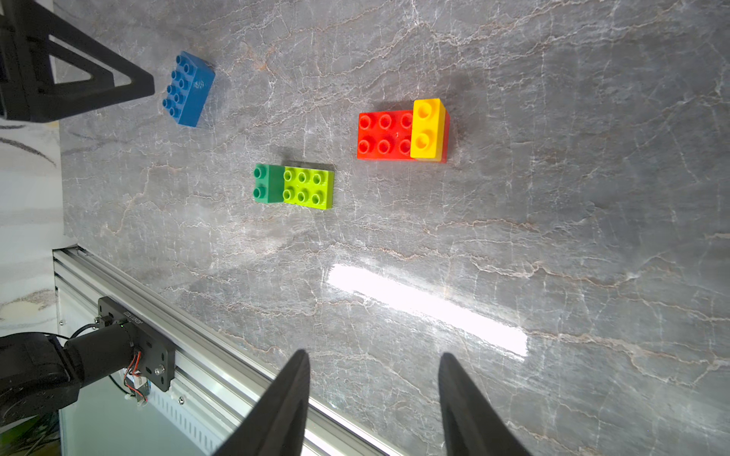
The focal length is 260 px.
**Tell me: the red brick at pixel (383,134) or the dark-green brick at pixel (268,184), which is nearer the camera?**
Looking at the red brick at pixel (383,134) and the dark-green brick at pixel (268,184), the camera sits closer to the red brick.

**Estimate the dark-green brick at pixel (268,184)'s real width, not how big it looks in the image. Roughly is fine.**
A gripper closing on the dark-green brick at pixel (268,184) needs an opening of about 25mm.

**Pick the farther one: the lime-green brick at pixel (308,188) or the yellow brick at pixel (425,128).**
In terms of distance to the camera, between the lime-green brick at pixel (308,188) and the yellow brick at pixel (425,128) the larger belongs to the lime-green brick.

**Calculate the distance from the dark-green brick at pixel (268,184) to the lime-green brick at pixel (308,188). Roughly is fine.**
In the real scene, the dark-green brick at pixel (268,184) and the lime-green brick at pixel (308,188) are separated by 34mm, point to point.

